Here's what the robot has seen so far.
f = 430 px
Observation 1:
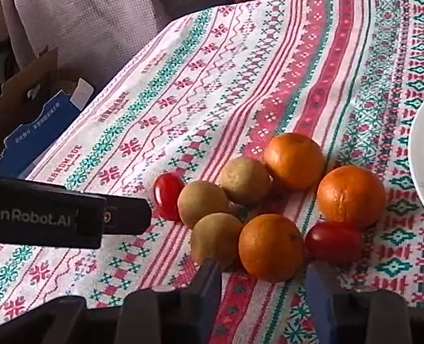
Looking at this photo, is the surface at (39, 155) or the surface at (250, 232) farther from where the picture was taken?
surface at (39, 155)
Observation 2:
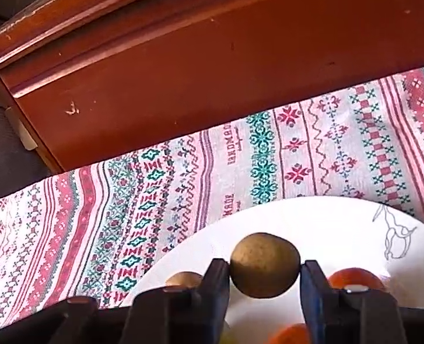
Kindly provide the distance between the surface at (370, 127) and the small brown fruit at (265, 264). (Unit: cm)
18.7
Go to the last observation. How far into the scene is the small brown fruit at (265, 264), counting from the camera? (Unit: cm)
13.8
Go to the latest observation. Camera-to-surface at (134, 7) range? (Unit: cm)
30.6
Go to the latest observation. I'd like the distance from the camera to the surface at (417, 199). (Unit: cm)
23.2
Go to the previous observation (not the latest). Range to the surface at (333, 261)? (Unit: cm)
19.0
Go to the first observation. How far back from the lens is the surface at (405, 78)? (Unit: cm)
27.3
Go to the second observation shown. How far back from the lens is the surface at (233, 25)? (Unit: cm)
30.4
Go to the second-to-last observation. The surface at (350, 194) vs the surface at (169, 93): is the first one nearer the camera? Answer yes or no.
yes
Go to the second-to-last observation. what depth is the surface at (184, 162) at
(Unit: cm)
28.1
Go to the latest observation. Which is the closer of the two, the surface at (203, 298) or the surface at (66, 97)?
surface at (203, 298)
